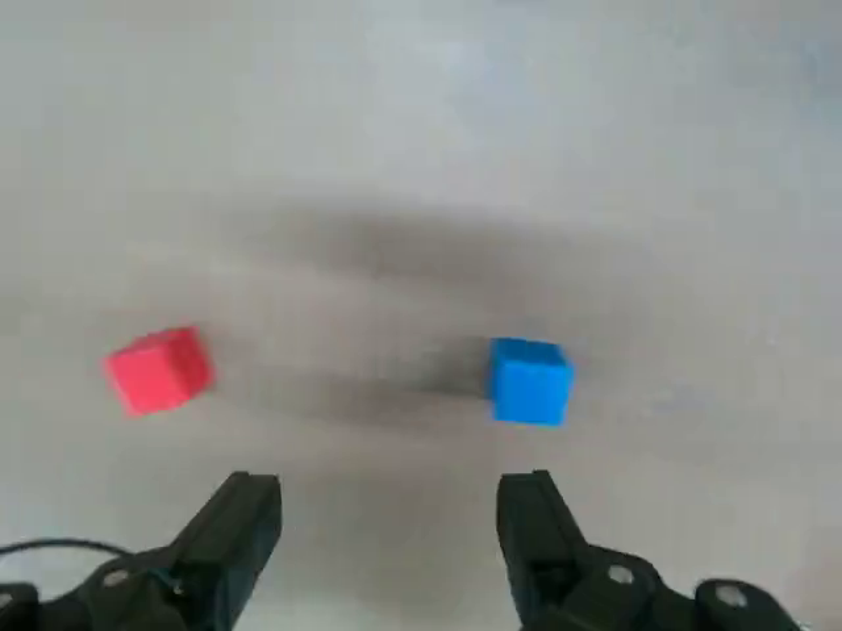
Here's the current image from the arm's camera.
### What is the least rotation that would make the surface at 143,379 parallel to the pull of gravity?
roughly 89 degrees

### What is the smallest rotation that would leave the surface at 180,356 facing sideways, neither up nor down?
roughly 1 degree

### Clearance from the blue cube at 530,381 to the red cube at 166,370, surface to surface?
roughly 15.5 centimetres

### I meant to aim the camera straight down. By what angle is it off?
roughly 17 degrees

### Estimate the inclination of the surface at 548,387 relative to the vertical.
roughly 87 degrees

